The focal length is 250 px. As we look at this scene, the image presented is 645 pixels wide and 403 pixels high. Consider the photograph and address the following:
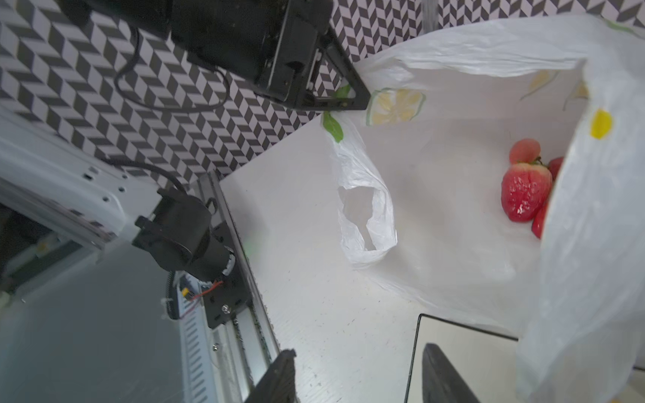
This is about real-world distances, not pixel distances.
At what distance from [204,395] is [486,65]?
0.427 metres

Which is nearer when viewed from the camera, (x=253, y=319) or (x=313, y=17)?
(x=313, y=17)

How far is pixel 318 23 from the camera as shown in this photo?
168 millimetres

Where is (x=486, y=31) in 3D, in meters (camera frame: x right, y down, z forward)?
(0.109, -0.105, 0.165)

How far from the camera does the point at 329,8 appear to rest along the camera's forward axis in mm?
168

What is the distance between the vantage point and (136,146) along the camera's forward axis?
1.733 feet

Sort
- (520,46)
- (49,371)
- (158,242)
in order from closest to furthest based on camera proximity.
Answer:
(520,46)
(158,242)
(49,371)

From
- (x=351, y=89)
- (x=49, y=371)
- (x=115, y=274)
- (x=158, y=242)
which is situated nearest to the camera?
(x=351, y=89)

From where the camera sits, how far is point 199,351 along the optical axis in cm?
34.8

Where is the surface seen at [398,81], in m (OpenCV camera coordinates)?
(0.068, -0.100, 0.224)

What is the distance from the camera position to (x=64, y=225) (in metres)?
0.502

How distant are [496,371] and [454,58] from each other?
0.870 ft

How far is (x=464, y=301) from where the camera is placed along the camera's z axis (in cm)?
27.7

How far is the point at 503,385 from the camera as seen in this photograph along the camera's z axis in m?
0.223

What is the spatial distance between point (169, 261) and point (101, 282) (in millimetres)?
292

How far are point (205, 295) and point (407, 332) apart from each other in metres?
0.298

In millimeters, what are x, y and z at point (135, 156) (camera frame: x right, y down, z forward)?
(-384, -85, 538)

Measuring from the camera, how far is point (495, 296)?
10.63 inches

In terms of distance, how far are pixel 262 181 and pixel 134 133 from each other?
25.9 centimetres

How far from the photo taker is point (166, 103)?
1.686 feet

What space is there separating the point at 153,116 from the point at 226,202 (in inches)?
8.20

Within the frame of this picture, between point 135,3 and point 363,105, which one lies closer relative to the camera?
point 135,3

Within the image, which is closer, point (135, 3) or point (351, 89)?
point (135, 3)
